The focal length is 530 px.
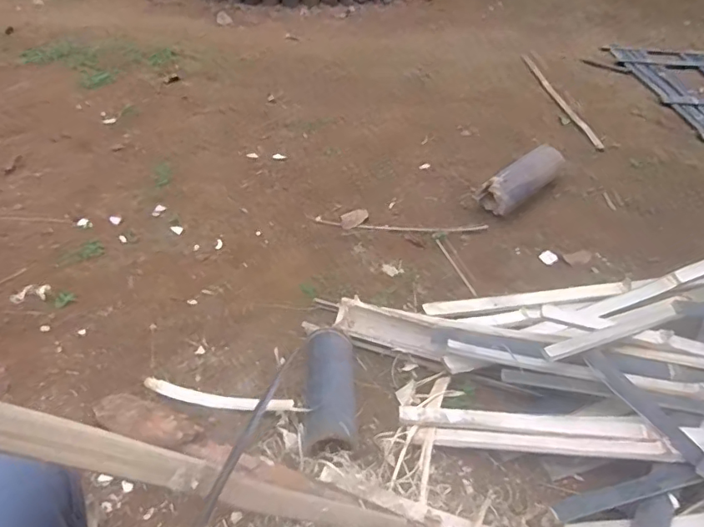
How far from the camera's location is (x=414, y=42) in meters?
2.423

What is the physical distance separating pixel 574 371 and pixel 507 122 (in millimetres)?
1126

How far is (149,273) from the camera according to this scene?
1178 mm

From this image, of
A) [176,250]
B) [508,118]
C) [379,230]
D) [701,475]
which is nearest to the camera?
[701,475]

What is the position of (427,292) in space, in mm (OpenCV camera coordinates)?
(175, 67, 1221)

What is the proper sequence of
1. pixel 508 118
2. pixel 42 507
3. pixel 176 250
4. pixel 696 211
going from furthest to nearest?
pixel 508 118 > pixel 696 211 > pixel 176 250 > pixel 42 507

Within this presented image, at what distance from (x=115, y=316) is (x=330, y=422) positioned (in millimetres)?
518

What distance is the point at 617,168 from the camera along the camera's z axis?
169.9cm

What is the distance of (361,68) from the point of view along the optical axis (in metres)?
2.135

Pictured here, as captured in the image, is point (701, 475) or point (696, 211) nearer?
point (701, 475)

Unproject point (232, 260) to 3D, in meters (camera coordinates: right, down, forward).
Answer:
(-0.282, -0.007, 1.241)

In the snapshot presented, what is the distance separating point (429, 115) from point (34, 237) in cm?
127.5

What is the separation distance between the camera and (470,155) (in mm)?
1674

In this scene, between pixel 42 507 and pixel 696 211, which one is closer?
pixel 42 507

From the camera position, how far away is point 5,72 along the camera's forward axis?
184.9 centimetres

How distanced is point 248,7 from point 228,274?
1.878m

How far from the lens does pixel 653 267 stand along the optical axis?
1358 mm

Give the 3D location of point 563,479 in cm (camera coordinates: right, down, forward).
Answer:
(35.7, 36.6, 89.0)

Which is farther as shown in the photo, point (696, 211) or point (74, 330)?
point (696, 211)

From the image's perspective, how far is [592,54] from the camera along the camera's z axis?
8.219 feet

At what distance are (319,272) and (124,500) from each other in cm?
61.3

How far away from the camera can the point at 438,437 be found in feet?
2.956

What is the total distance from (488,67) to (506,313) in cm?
145.3
